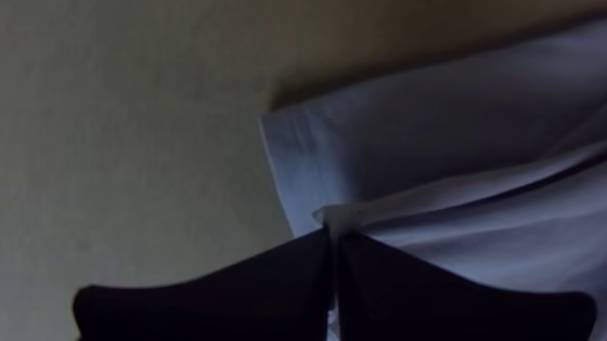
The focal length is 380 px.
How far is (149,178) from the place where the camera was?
18.0 centimetres

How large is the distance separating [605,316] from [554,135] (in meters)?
0.12

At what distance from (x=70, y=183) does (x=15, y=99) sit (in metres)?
0.08

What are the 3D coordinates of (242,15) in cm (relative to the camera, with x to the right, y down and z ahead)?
(-3.2, -7.7, 17.5)

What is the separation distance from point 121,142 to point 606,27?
28.2 centimetres

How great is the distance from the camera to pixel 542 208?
0.15m

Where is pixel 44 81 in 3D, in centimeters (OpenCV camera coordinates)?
(-16.0, -5.0, 18.5)

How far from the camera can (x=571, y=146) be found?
0.509ft

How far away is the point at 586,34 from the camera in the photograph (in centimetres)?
15.5

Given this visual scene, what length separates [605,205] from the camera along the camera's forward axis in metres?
0.15

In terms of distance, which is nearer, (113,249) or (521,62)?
(521,62)

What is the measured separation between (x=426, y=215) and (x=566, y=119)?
0.308 feet

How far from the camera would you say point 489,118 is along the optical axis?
16.1 centimetres

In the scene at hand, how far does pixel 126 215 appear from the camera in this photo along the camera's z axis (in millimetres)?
181

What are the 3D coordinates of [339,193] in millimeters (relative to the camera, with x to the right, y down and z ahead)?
(16, 10, 168)

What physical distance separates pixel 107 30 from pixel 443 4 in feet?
0.60

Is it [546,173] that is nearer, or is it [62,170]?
[546,173]

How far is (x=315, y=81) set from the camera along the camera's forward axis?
0.17m

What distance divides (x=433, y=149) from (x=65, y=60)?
0.689ft

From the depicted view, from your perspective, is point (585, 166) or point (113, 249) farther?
point (113, 249)

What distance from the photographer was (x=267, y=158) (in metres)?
0.17
